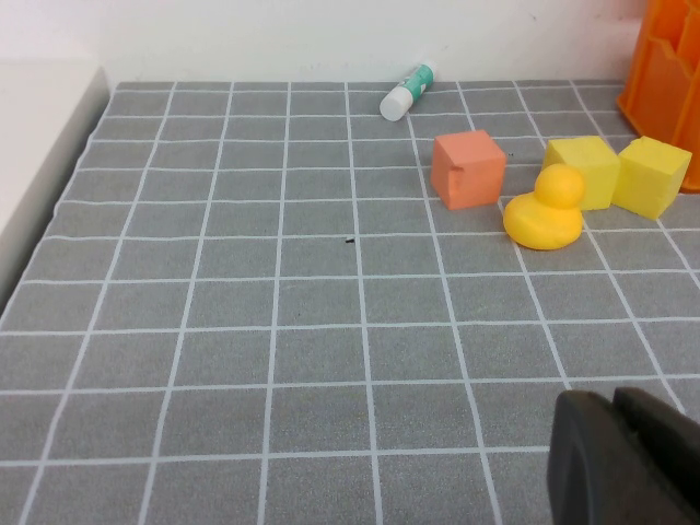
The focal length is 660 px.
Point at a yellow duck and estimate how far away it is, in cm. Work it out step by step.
Location: (543, 219)
Edges: (541, 250), (545, 169)
Apparent size = √((545 − 541)² + (250 − 169)²) = 81 px
Actual size ≈ 5.0 cm
Depth = focal length × actual size ÷ apparent size = 660 × 5.0 ÷ 81 = 40.7 cm
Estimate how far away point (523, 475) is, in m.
0.297
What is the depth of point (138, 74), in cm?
59.3
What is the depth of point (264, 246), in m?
0.419
